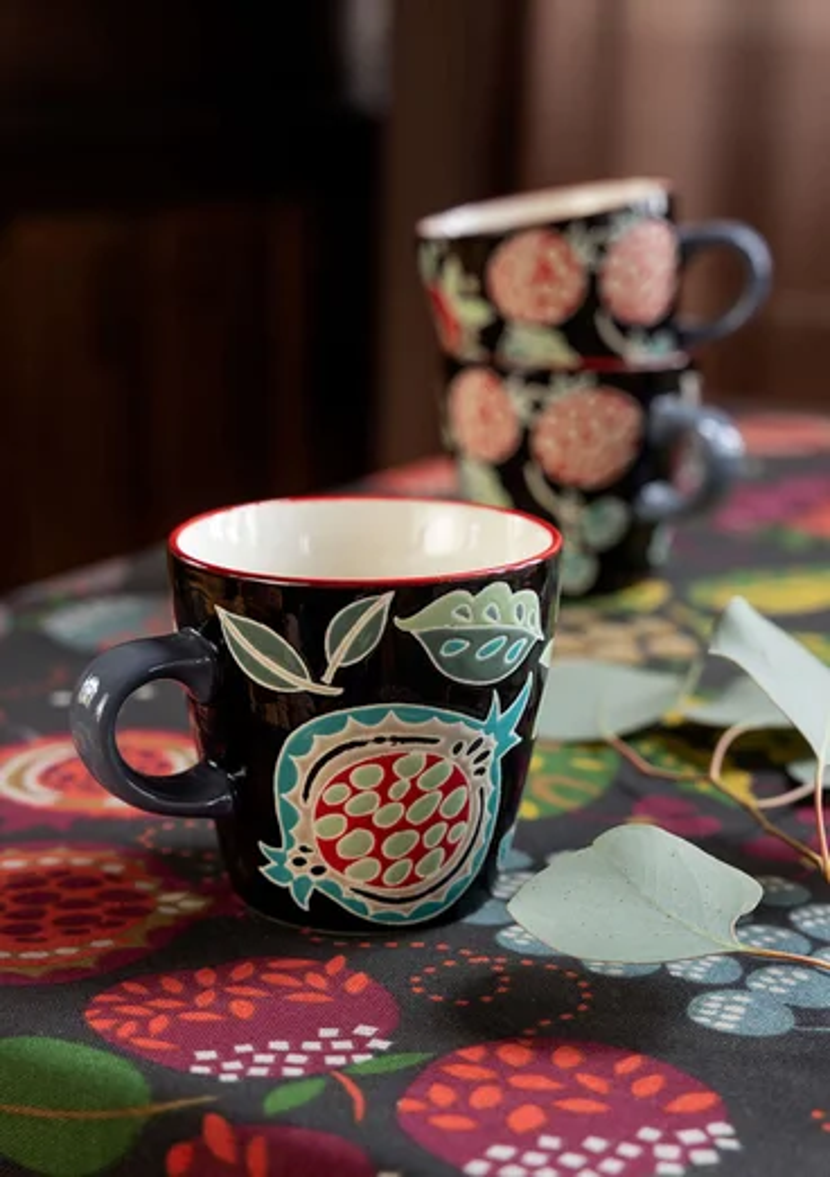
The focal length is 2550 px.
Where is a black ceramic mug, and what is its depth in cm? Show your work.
Position in the image: (343, 697)
Endpoints: (226, 864), (497, 512)
Apparent size = sqrt((497 - 226)^2 + (864 - 512)^2) = 444 px
Actual size: about 10.3 cm
Depth = focal length * actual size / apparent size = 2550 * 10.3 / 444 = 59.2 cm
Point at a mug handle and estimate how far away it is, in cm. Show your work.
Position in the image: (109, 704)
Endpoints: (129, 643), (170, 815)
Apparent size = sqrt((170 - 129)^2 + (815 - 643)^2) = 177 px
Actual size: about 4.1 cm
Depth = focal length * actual size / apparent size = 2550 * 4.1 / 177 = 59.1 cm
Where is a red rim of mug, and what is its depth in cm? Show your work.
Position in the image: (371, 580)
Endpoints: (168, 544), (560, 540)
Apparent size = sqrt((560 - 168)^2 + (544 - 540)^2) = 392 px
Actual size: about 9.6 cm
Depth = focal length * actual size / apparent size = 2550 * 9.6 / 392 = 62.4 cm
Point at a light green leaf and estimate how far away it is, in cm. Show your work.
Position in the image: (637, 900)
Endpoints: (508, 905), (761, 896)
Apparent size = sqrt((761 - 508)^2 + (905 - 896)^2) = 253 px
Actual size: about 5.6 cm
Depth = focal length * actual size / apparent size = 2550 * 5.6 / 253 = 56.4 cm
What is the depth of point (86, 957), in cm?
59.1
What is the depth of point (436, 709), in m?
0.587
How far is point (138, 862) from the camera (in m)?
0.645
